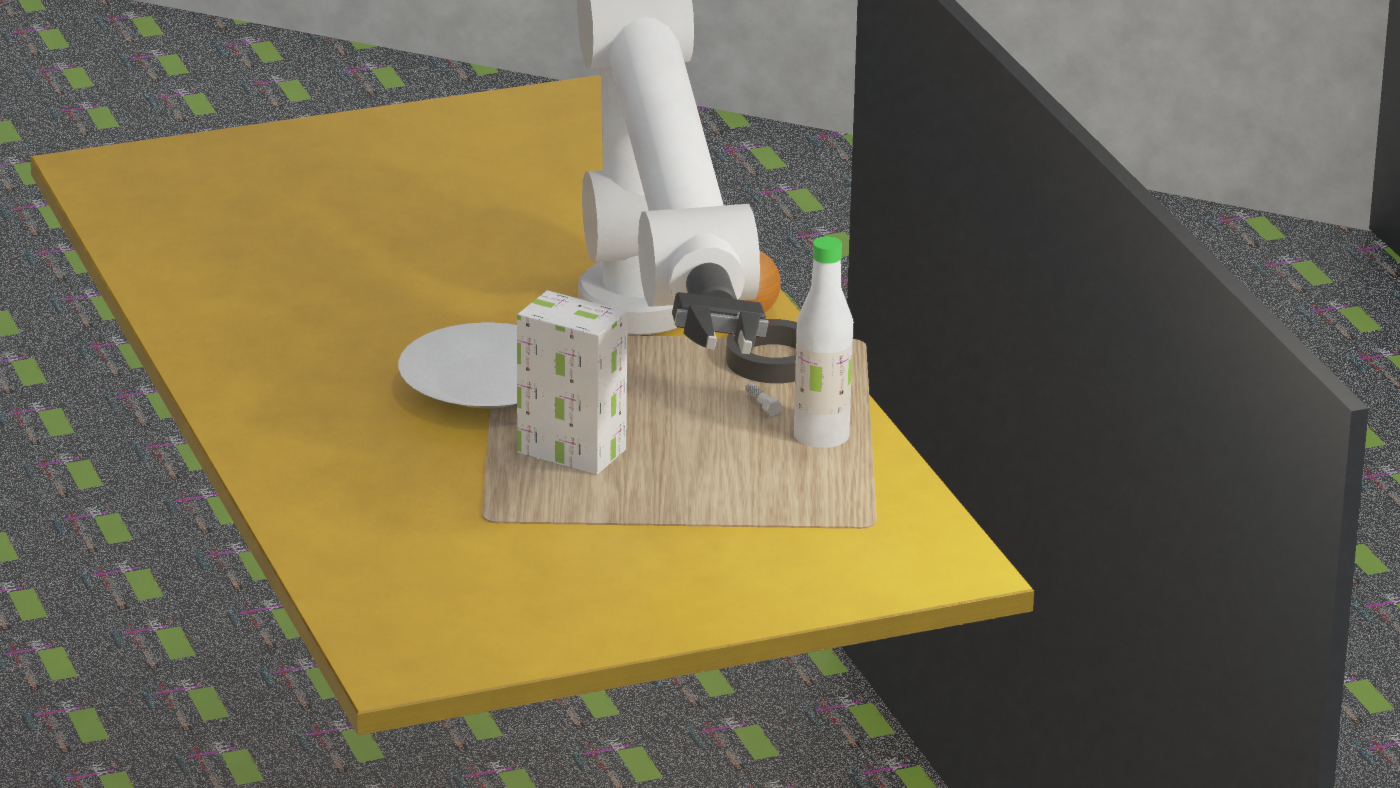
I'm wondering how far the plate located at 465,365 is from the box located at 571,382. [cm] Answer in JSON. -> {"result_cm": 27}
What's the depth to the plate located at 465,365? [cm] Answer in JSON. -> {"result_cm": 554}
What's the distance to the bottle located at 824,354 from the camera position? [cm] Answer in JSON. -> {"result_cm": 534}
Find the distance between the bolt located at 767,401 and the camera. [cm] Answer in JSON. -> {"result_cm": 545}
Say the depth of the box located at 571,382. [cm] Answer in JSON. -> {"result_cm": 530}
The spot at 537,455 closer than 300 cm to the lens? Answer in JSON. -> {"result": false}
